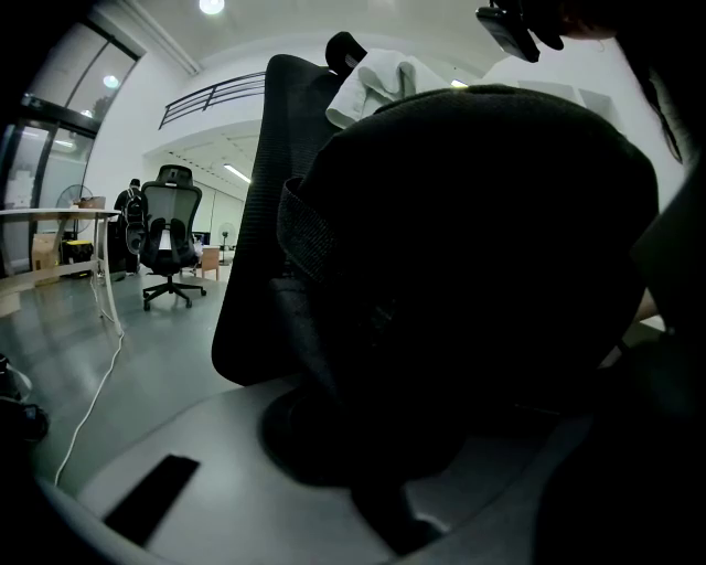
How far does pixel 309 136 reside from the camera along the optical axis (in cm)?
15.1

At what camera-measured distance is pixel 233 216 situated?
4.717 meters

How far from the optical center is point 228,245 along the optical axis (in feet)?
15.896

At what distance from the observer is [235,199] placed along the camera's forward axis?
182.44 inches

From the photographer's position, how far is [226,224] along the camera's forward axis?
4562 mm

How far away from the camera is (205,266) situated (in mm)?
1992

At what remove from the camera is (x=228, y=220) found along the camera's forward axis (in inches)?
180.99

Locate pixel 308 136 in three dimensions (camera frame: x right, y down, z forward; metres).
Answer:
(-0.054, -0.168, 0.150)

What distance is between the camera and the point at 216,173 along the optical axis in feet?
10.580

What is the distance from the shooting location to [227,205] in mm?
4438
